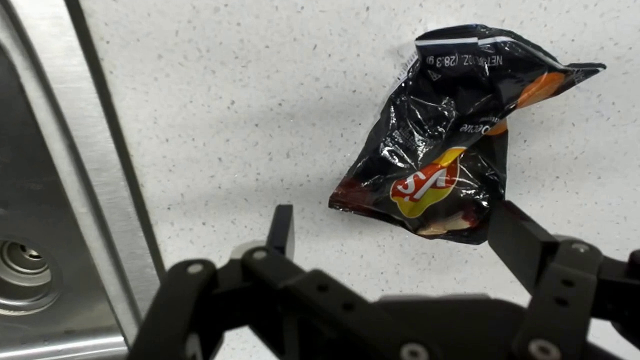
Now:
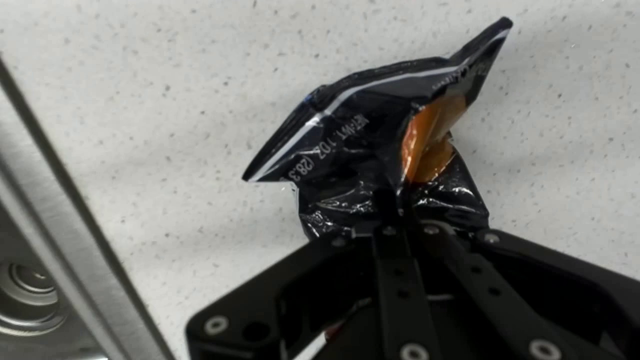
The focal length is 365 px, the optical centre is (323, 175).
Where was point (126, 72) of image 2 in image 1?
[200, 87]
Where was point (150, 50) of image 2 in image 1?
[224, 72]
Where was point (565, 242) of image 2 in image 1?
hidden
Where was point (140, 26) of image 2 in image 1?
[220, 53]
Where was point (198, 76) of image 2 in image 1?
[258, 96]
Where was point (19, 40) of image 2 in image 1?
[118, 51]
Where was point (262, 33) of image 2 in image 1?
[315, 70]
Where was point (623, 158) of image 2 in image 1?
[565, 192]
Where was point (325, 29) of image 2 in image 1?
[363, 73]
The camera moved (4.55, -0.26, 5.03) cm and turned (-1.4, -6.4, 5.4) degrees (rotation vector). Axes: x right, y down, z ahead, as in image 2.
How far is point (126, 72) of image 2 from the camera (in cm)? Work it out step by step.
Same point in image 1: (200, 87)
Lens distortion: small
Without the rotation = (200, 87) rotated by (1.4, 6.4, -5.4) degrees = (235, 90)
Disparity in x = 235 - 126 = 109 px
Pixels from centre = 235 - 323 = -88 px
Depth = (focal length · move right - pixels from centre · move ahead) / disparity = (365 · 4.55 - (-88) · 5.03) / 109 = (1660.75 - (-442.64)) / 109 = 2103.39 / 109 = 19.3 cm
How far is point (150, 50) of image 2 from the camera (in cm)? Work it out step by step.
Same point in image 1: (224, 72)
Lens distortion: small
Without the rotation = (224, 72) rotated by (1.4, 6.4, -5.4) degrees = (257, 73)
Disparity in x = 257 - 150 = 107 px
Pixels from centre = 257 - 323 = -66 px
Depth = (focal length · move right - pixels from centre · move ahead) / disparity = (365 · 4.55 - (-66) · 5.03) / 107 = (1660.75 - (-331.98)) / 107 = 1992.73 / 107 = 18.6 cm
